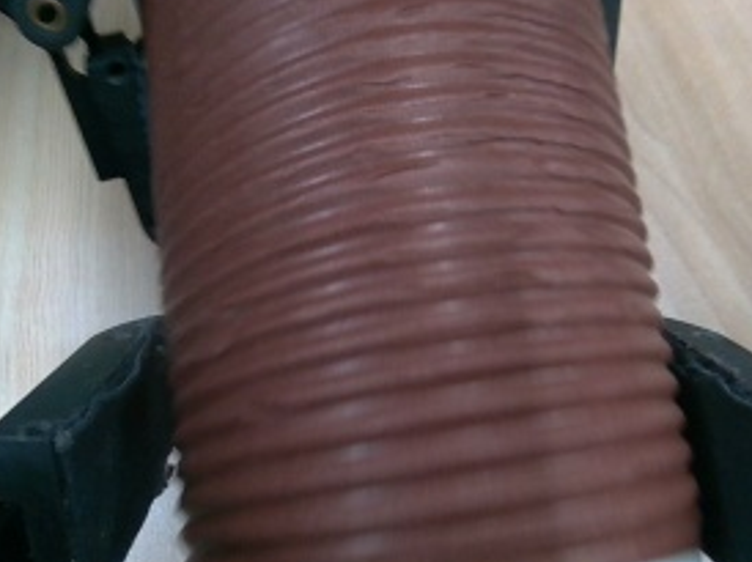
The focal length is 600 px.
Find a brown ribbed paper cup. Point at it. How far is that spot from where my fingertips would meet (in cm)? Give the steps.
Where the fingertips would meet: at (396, 352), depth: about 11.2 cm
Brown ribbed paper cup: at (437, 500), depth: about 5.4 cm
Ahead = object depth - fingertip depth = 5.4 - 11.2 = -5.8 cm
Right of the fingertips: about -0.1 cm
Down from the fingertips: about 1.0 cm
Total distance = sqrt(ahead^2 + right^2 + down^2) = sqrt((-5.8)^2 + (-0.1)^2 + 1.0^2) = 5.9 cm
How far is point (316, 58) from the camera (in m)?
0.06
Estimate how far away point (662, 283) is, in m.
0.18
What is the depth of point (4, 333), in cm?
20.3
